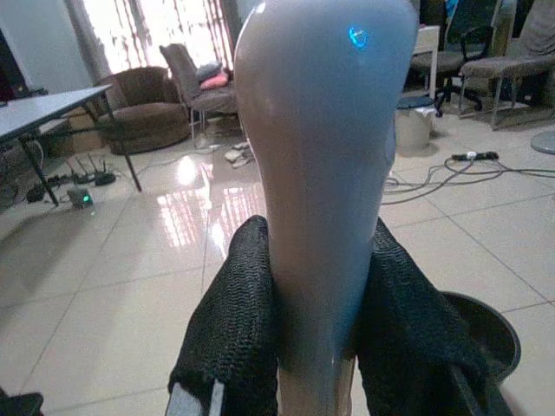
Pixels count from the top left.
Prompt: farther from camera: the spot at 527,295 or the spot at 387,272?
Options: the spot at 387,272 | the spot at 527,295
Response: the spot at 527,295

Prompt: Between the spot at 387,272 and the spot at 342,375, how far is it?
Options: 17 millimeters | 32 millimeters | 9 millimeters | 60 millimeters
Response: 32 millimeters

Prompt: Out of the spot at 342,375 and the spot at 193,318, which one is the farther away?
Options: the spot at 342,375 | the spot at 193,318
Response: the spot at 342,375

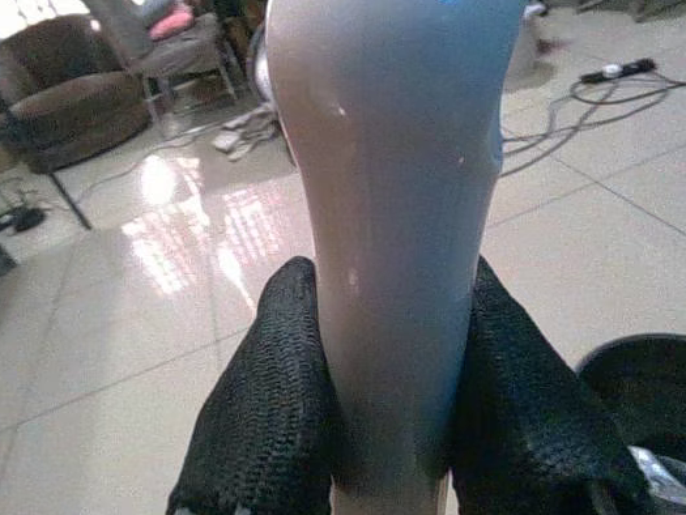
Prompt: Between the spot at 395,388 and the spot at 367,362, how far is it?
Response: 5 millimeters

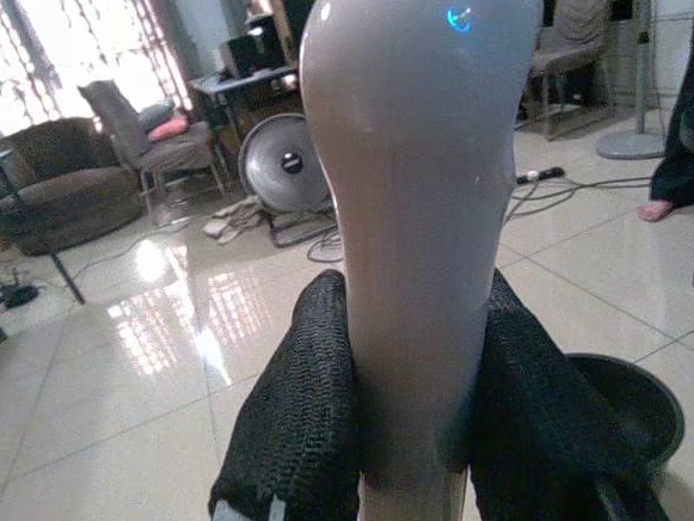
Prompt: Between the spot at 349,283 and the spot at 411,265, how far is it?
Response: 11 millimeters

